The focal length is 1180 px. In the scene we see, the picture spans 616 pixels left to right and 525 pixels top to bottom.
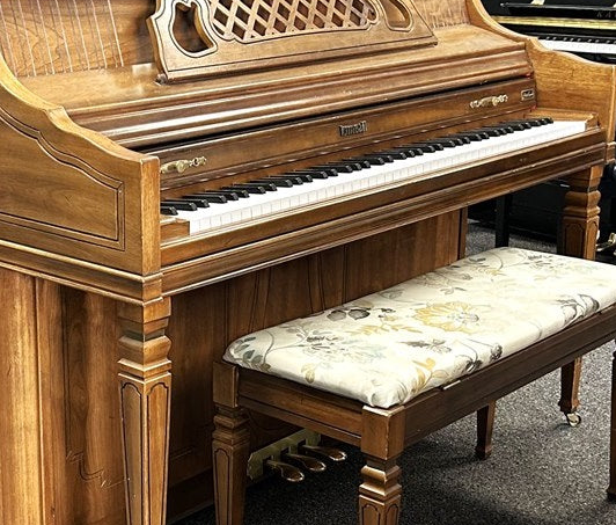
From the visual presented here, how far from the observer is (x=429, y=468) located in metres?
2.73

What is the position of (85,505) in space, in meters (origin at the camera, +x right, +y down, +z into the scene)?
(-0.42, 0.46, 2.19)

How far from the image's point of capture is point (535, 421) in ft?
9.89

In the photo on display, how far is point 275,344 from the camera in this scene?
1976 millimetres

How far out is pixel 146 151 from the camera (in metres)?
1.90

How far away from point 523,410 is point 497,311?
3.19 feet

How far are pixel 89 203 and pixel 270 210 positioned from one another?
317 mm

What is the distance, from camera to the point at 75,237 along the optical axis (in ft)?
5.77

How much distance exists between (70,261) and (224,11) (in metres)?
0.63

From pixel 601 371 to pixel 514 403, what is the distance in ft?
1.28

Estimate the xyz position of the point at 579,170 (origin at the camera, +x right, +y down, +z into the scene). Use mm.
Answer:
(636, -214, 2795)

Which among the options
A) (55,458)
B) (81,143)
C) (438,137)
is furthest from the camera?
(438,137)

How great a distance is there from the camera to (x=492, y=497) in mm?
2599

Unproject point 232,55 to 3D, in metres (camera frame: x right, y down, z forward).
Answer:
(-0.14, -0.37, 2.12)

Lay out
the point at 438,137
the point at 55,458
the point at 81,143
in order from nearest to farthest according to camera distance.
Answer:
the point at 81,143 < the point at 55,458 < the point at 438,137

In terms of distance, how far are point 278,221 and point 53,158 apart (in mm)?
379

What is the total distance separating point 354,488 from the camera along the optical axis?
2616 mm

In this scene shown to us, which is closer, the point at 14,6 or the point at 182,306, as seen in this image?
the point at 14,6

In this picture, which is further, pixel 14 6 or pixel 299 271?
pixel 299 271

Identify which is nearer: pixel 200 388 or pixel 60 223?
pixel 60 223

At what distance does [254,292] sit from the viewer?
2.46 metres

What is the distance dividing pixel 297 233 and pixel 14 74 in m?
0.52

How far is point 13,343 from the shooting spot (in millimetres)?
1992
